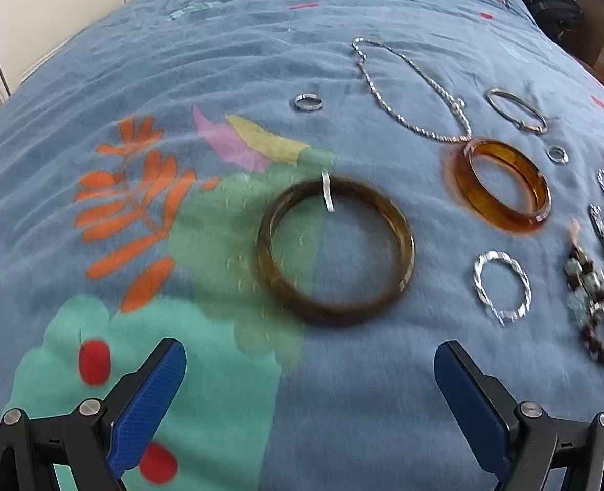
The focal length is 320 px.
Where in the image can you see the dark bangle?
[337,252]

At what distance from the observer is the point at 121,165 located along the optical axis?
6.93 inches

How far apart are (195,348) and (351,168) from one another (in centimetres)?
12.2

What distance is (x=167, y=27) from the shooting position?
0.321m

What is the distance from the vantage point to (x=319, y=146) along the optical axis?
7.08 inches

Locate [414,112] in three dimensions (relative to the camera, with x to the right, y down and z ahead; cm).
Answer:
(8.1, -9.7, 20.4)

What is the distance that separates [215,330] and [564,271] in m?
0.197

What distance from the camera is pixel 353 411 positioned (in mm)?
107

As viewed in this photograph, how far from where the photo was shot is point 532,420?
0.183 ft

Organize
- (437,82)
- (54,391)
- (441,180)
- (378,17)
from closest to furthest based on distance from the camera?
(54,391) < (441,180) < (437,82) < (378,17)

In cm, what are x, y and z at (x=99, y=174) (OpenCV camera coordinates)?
(-13.4, -4.8, 17.4)

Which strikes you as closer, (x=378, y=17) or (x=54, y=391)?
(x=54, y=391)

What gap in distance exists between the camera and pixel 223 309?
0.129 metres

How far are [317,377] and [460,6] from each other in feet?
2.817

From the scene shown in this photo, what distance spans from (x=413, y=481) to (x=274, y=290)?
0.324 ft

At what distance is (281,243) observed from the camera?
0.483 feet

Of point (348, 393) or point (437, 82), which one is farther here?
point (437, 82)

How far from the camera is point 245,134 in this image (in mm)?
185
